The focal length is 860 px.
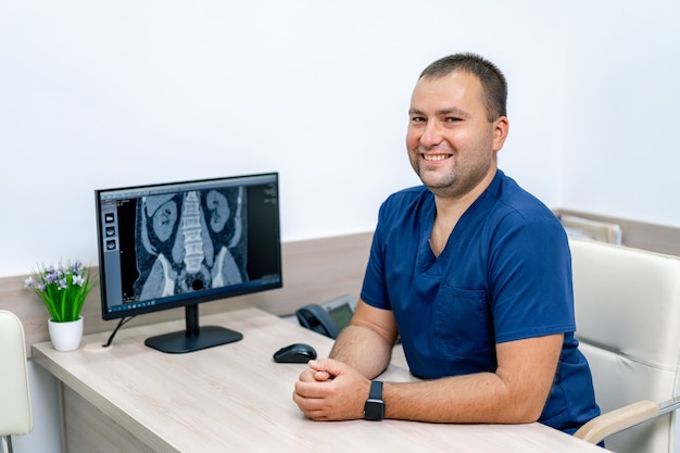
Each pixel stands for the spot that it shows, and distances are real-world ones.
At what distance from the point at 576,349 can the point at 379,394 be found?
46 cm

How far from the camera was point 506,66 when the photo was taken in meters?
2.97

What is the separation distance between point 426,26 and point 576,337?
1.18 m

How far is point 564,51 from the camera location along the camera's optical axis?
3.09 meters

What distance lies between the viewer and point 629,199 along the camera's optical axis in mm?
2906

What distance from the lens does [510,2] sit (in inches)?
115

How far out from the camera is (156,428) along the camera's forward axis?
160 centimetres

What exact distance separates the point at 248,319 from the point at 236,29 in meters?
0.80

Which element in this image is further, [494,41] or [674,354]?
[494,41]

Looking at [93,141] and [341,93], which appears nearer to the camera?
[93,141]

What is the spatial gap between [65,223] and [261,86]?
2.20 feet

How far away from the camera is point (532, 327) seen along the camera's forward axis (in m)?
1.61

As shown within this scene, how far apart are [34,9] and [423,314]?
3.87ft

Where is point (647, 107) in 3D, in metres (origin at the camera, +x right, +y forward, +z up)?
(1.01, 2.81, 0.39)

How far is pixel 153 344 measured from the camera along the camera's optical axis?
2.09 m

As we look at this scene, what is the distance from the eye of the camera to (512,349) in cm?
162

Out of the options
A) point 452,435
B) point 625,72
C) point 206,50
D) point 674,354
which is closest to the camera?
point 452,435

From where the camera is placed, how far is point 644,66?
9.21 ft

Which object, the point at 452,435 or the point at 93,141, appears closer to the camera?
the point at 452,435

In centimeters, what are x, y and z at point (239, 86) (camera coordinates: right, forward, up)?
(-28, 241, 39)

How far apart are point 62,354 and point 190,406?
505 millimetres

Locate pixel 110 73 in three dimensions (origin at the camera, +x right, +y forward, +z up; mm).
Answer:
(-588, 2191, 392)

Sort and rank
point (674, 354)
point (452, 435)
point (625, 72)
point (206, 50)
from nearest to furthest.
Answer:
point (452, 435)
point (674, 354)
point (206, 50)
point (625, 72)
